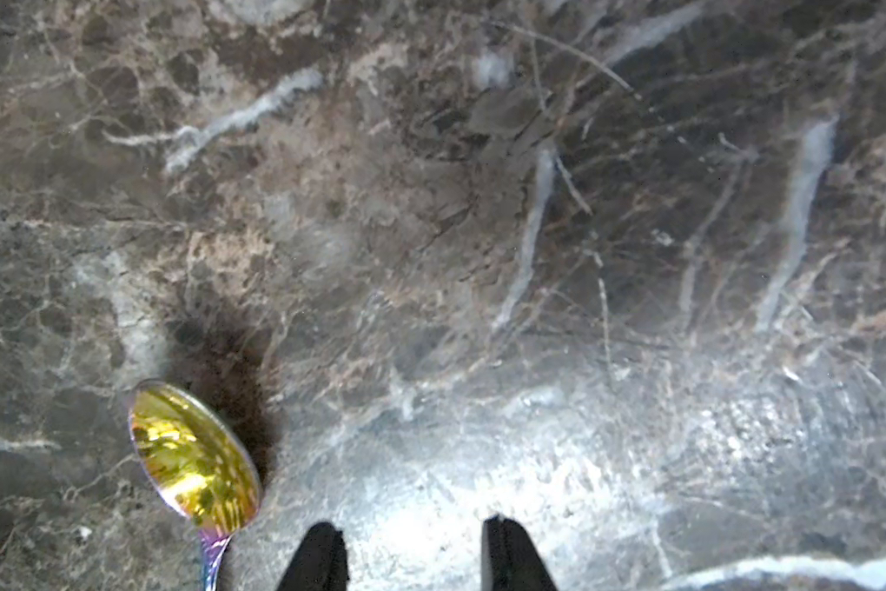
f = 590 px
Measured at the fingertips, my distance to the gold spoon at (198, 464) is 75 millimetres.
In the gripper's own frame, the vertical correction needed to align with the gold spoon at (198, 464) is 31 millimetres down.
